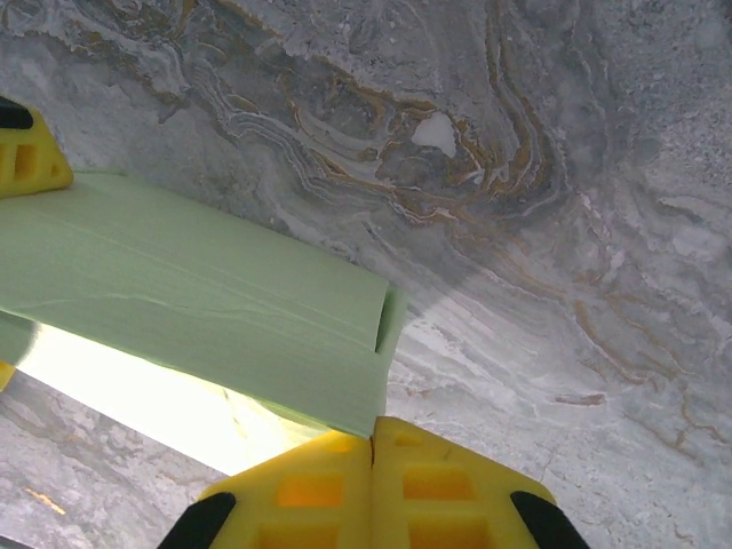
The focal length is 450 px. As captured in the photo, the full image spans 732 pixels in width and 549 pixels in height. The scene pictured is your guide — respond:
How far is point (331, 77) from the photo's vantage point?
8.30 inches

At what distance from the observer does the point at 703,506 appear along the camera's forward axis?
0.223 m

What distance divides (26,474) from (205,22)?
0.261 metres

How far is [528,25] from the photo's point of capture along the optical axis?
202 mm

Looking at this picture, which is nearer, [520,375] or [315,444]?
[315,444]

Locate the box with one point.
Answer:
(195, 297)

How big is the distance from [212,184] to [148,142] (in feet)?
0.126

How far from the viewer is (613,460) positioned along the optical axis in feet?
0.735

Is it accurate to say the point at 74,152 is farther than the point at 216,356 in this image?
Yes

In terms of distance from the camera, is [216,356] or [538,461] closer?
[216,356]

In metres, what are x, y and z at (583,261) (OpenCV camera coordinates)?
(0.104, -0.007, 0.213)

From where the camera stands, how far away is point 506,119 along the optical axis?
8.18 inches

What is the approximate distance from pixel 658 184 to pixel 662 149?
16 mm

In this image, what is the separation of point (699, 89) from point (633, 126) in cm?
3.2

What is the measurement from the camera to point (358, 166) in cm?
21.5

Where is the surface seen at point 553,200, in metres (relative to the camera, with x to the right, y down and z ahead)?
(0.088, -0.035, 0.211)

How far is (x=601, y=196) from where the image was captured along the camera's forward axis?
20.9 centimetres

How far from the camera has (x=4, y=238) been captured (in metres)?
0.100
